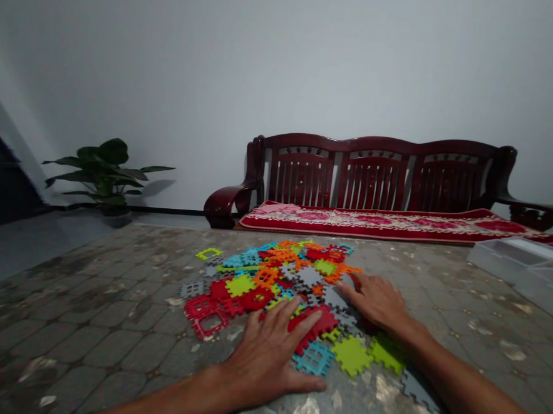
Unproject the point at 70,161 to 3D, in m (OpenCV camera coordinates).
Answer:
(-1.465, -0.441, 1.655)

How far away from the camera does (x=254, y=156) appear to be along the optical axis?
4.472 ft

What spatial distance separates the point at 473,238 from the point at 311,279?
0.971 m

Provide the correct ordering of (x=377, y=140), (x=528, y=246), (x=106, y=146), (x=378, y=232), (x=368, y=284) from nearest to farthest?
(x=368, y=284) → (x=528, y=246) → (x=378, y=232) → (x=377, y=140) → (x=106, y=146)

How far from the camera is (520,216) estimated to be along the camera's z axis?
0.993m

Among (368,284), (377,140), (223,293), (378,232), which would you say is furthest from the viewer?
(377,140)

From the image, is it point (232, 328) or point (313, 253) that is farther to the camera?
point (313, 253)

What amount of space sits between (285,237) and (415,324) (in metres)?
0.437

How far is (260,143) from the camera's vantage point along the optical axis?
4.263 feet

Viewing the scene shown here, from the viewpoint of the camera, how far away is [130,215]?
1924mm

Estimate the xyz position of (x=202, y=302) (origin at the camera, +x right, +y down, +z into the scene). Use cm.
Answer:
(-14.2, 24.9, 41.8)

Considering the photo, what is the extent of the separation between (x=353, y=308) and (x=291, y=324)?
0.386ft

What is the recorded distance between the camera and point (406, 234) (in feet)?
2.878

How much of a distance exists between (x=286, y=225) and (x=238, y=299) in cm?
60.9

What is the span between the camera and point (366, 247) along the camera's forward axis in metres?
0.588

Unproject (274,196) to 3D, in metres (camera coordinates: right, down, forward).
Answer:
(-0.003, -0.103, 1.422)

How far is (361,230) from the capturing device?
916 mm

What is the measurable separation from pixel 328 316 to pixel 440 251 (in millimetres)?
484

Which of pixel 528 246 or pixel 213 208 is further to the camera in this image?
pixel 213 208

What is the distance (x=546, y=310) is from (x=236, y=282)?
65.3 centimetres

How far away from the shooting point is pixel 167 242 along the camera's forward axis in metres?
0.661

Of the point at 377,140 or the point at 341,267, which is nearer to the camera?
the point at 341,267

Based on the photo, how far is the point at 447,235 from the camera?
86.2 centimetres
